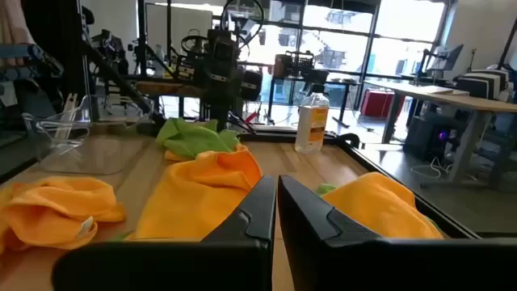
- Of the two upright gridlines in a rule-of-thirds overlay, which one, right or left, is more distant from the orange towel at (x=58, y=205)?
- Right.
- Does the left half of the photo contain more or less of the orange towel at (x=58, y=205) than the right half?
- More.
